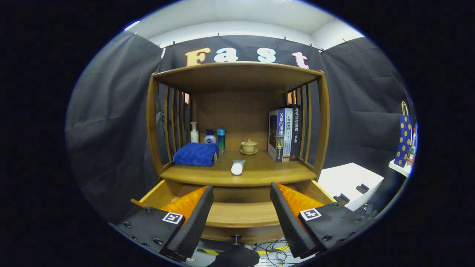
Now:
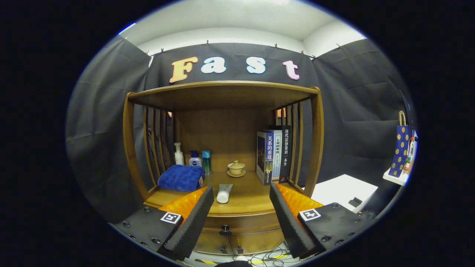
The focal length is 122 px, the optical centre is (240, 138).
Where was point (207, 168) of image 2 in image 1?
[221, 146]
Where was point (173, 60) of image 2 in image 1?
[185, 51]
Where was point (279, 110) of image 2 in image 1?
[289, 93]
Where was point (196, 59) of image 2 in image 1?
[209, 50]
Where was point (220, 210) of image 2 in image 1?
[234, 181]
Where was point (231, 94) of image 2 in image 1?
[247, 75]
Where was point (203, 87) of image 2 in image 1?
[223, 66]
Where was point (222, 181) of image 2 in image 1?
[235, 158]
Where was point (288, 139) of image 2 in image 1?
[298, 117]
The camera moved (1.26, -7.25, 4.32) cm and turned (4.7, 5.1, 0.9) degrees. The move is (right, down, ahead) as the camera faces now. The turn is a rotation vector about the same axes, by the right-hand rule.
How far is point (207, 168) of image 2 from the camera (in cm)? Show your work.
Same point in image 1: (221, 146)
Lens distortion: too large to triangulate
Depth by eye ≈ 61.0 cm
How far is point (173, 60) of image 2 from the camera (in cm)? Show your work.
Same point in image 1: (185, 51)
Lens distortion: too large to triangulate
Depth by eye ≈ 94.1 cm
